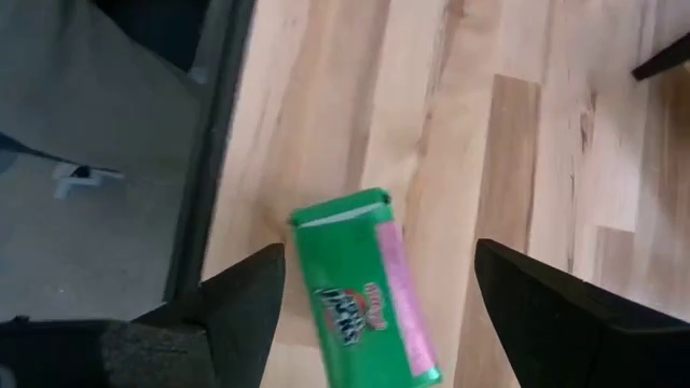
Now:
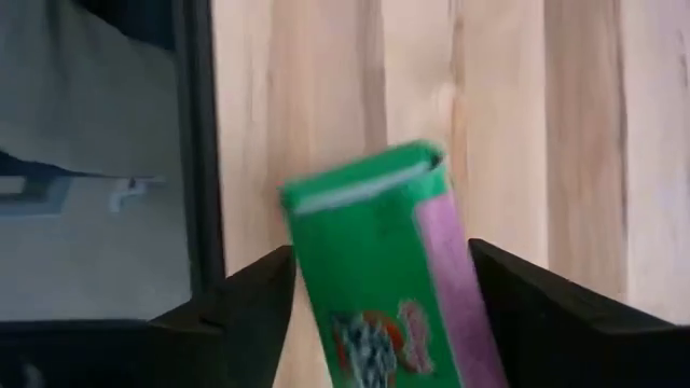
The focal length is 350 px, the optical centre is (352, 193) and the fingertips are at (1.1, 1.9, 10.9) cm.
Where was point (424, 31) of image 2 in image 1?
[403, 115]
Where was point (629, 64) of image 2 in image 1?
[539, 172]
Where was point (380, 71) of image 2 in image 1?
[365, 137]
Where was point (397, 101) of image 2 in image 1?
[373, 162]
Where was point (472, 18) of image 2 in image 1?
[439, 114]
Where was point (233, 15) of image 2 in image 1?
[259, 65]
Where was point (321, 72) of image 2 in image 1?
[320, 126]
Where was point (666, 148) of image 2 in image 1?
[555, 239]
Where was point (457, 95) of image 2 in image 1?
[419, 167]
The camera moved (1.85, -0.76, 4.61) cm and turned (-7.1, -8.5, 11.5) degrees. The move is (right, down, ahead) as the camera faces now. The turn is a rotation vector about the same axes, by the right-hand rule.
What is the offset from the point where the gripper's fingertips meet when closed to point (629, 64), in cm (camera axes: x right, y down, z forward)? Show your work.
Match in image 1: (539, 172)
Lens distortion: small
Without the rotation = (539, 172) rotated by (7.1, 8.5, -11.5) degrees = (603, 76)
Shift in x = 603 - 629 = -26 px
Pixels from centre = 603 - 352 = 251 px
Depth = (focal length * move right - pixels from centre * move ahead) / shift = (350 * 1.85 - 251 * 4.61) / (-26) = (647.5 - 1157.11) / (-26) = -509.61 / (-26) = 19.6 cm
Right of the camera ≈ 15.6 cm
Down from the camera ≈ -7.4 cm
Offset = (right, down, depth) - fingertips = (15.6, -7.4, 19.6) - (1.1, 1.9, 10.9) = (14.5, -9.3, 8.7) cm
Between the fingers? no
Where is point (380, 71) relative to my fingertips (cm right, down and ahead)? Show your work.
Match in image 1: (365, 137)
Lens distortion: small
Without the rotation = (365, 137) rotated by (7.1, 8.5, -11.5) degrees = (402, 84)
Shift in x = 402 - 380 = 22 px
Pixels from centre = 402 - 352 = 50 px
Depth = (focal length * move right - pixels from centre * move ahead) / shift = (350 * 1.85 - 50 * 4.61) / 22 = (647.5 - 230.5) / 22 = 417 / 22 = 19.0 cm
Right of the camera = (x - centre x) * depth / focal length = (380 - 352) * 19.0 / 350 = 1.5 cm
Down from the camera = (y - centre y) * depth / focal length = (71 - 193) * 19.0 / 350 = -6.6 cm
Offset = (right, down, depth) - fingertips = (1.5, -6.6, 19.0) - (1.1, 1.9, 10.9) = (0.4, -8.5, 8.1) cm
Between the fingers? no
